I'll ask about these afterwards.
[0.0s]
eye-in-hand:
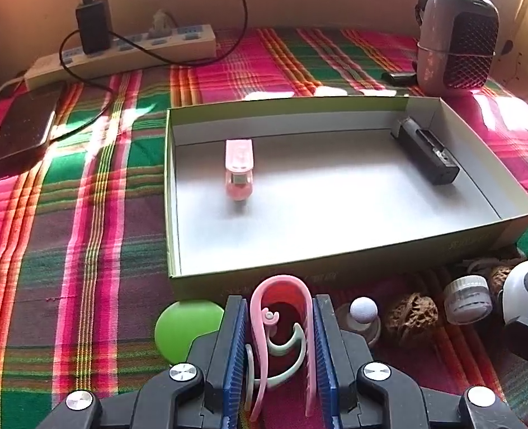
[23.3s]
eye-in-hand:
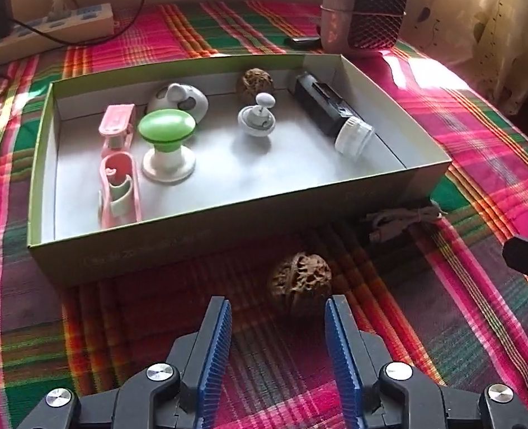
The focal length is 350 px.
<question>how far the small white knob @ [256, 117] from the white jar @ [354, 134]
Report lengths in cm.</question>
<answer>The small white knob @ [256, 117] and the white jar @ [354, 134] sit about 6.5cm from each other.</answer>
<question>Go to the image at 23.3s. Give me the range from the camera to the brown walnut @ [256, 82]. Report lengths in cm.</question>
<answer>The distance between the lens and the brown walnut @ [256, 82] is 23.8cm.</answer>
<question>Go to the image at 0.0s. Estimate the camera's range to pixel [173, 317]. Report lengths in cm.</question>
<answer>Pixel [173, 317] sits 13.9cm from the camera.</answer>
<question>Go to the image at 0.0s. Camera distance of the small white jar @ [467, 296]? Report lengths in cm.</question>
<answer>The estimated depth of the small white jar @ [467, 296] from the camera is 15.4cm.</answer>
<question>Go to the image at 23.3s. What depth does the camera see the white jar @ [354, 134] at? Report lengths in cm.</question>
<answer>Looking through the camera, the white jar @ [354, 134] is about 21.7cm away.</answer>
